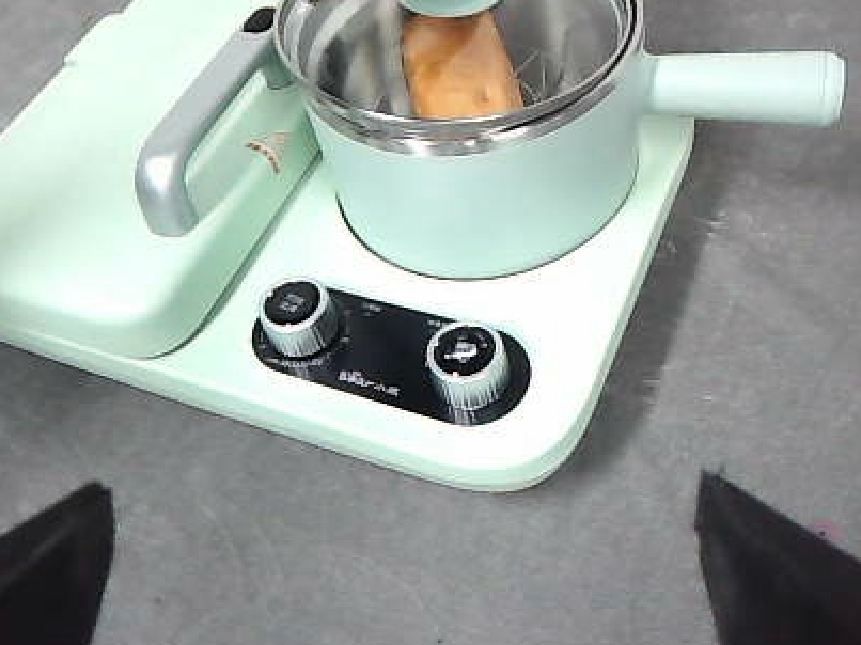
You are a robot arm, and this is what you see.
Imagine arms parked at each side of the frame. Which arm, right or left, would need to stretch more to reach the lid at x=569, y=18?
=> left
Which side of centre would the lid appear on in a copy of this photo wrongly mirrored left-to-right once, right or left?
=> left
